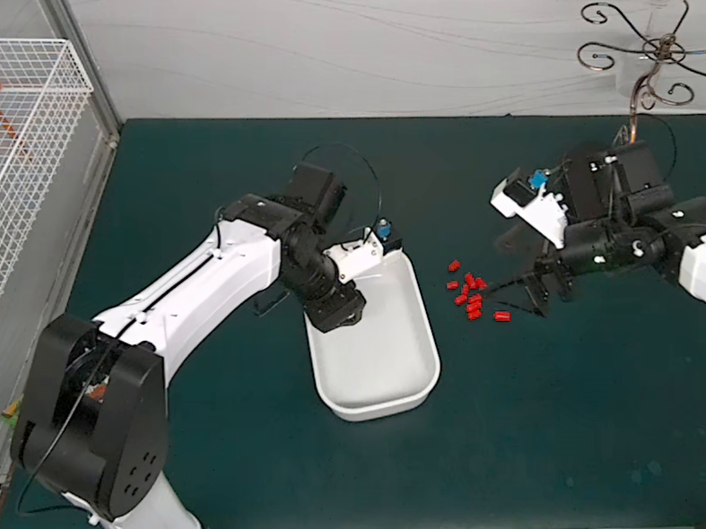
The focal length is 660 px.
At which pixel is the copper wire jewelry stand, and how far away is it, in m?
(665, 56), 0.879 m
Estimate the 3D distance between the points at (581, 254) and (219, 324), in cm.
38.6
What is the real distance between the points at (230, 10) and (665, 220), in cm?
76.5
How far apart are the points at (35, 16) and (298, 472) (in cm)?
78.9
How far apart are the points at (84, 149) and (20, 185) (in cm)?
57.4
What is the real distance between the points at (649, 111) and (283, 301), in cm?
58.4
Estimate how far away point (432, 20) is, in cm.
114.0
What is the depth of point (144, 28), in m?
1.111
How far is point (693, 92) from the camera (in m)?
0.808
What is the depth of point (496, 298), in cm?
74.8
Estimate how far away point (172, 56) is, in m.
1.165
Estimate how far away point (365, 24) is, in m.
1.110
